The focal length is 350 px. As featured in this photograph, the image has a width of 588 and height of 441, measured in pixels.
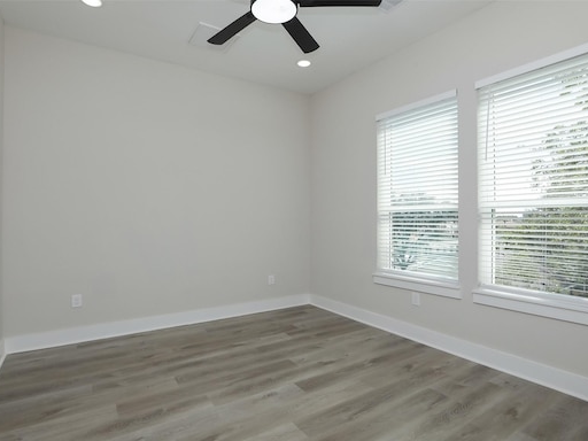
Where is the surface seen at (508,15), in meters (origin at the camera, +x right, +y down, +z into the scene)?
(1.74, -1.66, 2.79)

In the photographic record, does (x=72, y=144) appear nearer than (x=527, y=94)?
No

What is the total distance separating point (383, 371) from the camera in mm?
2805

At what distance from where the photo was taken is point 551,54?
254 centimetres

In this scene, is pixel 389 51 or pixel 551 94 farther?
pixel 389 51

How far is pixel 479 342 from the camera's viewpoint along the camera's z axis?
2975mm

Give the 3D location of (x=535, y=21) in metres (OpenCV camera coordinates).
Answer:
(1.84, -1.52, 2.63)

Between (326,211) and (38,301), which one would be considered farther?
(326,211)

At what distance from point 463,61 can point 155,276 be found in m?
3.81

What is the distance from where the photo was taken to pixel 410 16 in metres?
3.10

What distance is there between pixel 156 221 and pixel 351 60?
2.88m

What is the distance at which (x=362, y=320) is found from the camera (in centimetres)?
416

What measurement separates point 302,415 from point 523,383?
171 centimetres

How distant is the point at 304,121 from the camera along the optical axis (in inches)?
201

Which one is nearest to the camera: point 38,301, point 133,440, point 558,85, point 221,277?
point 133,440

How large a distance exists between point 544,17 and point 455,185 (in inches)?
55.4

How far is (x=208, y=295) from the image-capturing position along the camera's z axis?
14.0ft

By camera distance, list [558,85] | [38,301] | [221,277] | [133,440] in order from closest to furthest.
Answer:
[133,440]
[558,85]
[38,301]
[221,277]

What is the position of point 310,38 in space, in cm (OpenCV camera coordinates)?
(13, -138, 264)

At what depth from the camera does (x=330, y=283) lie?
4.75 meters

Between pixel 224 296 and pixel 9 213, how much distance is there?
233 centimetres

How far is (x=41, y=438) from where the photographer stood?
77.6 inches

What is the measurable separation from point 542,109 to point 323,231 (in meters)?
2.89
